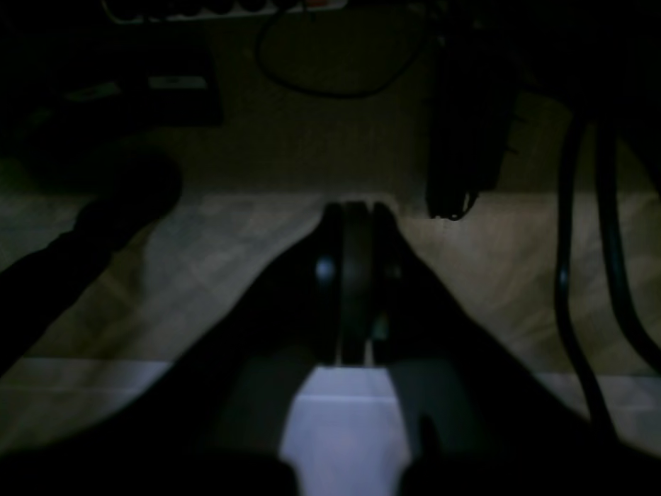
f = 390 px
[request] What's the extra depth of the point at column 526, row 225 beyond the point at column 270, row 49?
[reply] 125 mm.
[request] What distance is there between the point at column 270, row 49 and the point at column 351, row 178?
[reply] 231 mm.
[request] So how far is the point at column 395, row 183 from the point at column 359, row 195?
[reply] 67 mm.
